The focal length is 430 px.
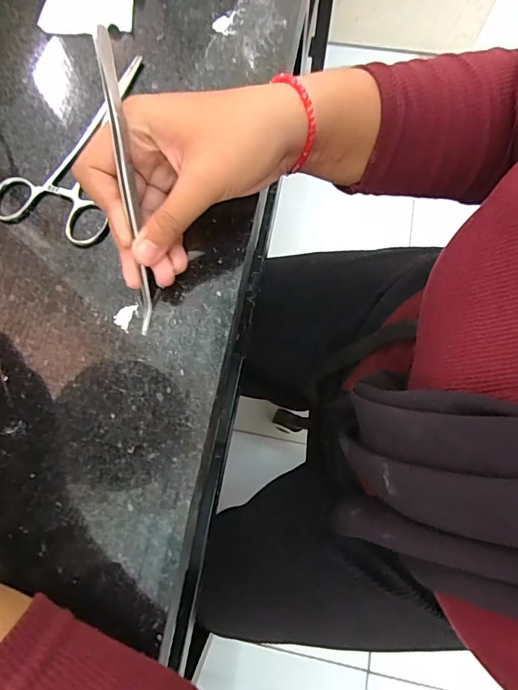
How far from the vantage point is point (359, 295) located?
473 mm

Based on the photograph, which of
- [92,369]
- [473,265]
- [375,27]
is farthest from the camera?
[375,27]

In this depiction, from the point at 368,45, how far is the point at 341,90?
1355mm

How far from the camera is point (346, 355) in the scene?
0.449 m

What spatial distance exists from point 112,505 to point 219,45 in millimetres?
316

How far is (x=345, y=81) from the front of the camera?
0.788 feet

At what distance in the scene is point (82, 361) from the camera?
24.1cm

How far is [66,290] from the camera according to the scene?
254 mm

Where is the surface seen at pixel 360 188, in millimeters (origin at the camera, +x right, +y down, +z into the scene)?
(69, -107, 293)

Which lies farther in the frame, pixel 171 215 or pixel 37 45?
pixel 37 45

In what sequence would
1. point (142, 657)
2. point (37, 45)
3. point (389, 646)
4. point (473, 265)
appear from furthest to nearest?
1. point (389, 646)
2. point (37, 45)
3. point (473, 265)
4. point (142, 657)

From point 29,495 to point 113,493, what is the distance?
0.044 m

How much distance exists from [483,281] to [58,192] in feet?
0.831

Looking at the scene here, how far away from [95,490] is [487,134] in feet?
1.056

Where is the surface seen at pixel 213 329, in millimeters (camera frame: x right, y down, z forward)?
(-26, -9, 246)

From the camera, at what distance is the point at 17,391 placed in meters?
0.237

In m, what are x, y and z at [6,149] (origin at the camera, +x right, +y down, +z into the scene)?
(-0.169, -0.131, 0.282)

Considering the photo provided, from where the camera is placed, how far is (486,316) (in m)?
0.207

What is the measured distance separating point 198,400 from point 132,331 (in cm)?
5.7

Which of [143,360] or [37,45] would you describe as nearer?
[143,360]

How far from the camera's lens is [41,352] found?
24.3 cm

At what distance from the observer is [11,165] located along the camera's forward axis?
280 mm

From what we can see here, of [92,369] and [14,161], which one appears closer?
[92,369]
